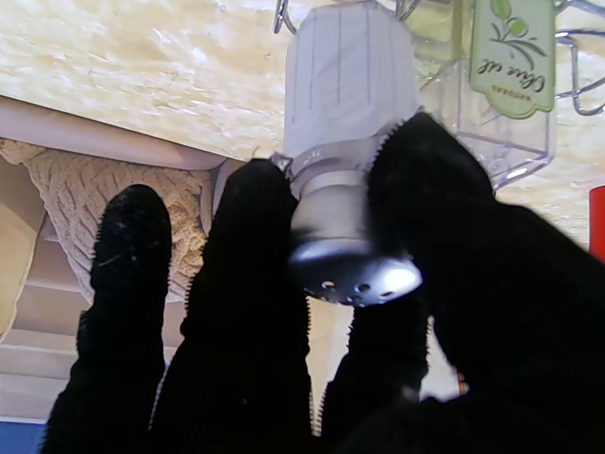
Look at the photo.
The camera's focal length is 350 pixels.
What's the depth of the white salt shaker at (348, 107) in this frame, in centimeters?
10.2 centimeters
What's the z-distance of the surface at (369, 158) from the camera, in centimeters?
9.7 centimeters
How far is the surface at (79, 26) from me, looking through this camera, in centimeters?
23.4 centimeters
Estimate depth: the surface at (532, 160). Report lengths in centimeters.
12.5 centimeters
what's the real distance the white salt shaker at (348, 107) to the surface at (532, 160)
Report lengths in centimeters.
7.0 centimeters
